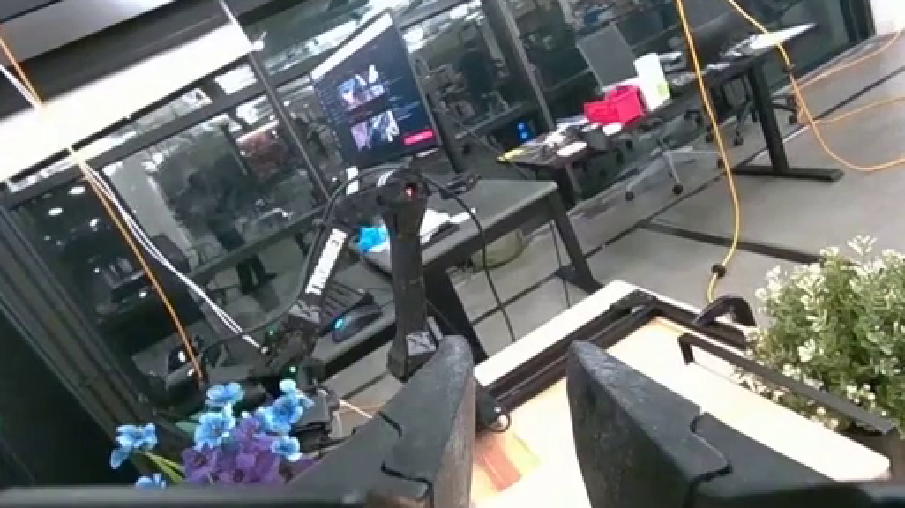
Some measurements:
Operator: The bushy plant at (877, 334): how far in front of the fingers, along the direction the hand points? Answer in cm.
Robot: 29.5
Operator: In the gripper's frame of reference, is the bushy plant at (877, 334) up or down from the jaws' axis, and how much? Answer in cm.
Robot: down by 14.9
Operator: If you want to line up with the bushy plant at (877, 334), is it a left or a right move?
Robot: right
